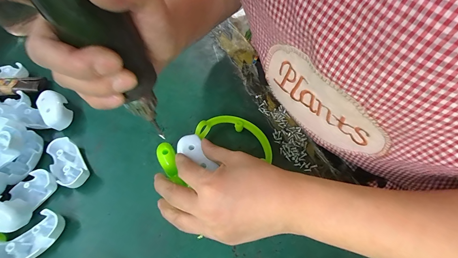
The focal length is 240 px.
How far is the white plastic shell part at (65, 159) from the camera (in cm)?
29.8
